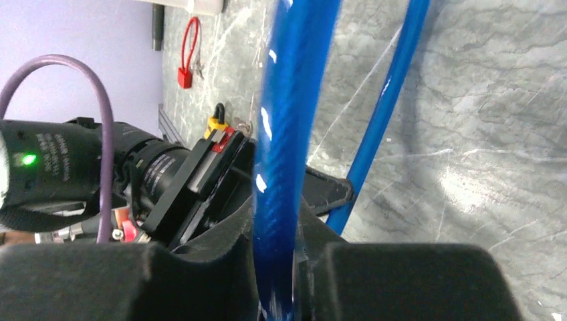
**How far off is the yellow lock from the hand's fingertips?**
About 32.3 centimeters

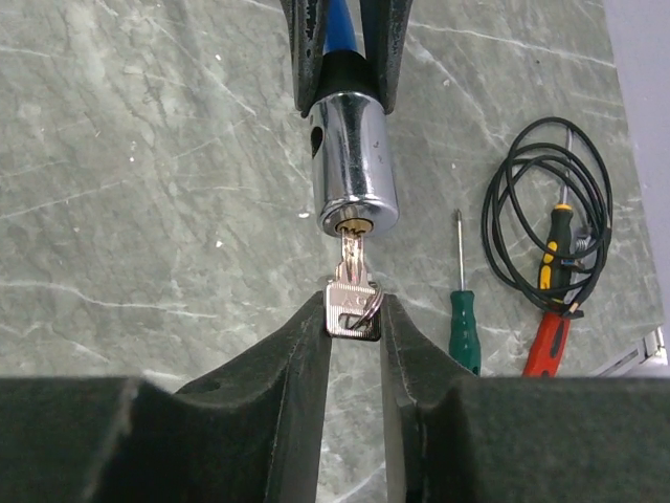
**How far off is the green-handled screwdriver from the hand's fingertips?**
About 27.7 centimeters

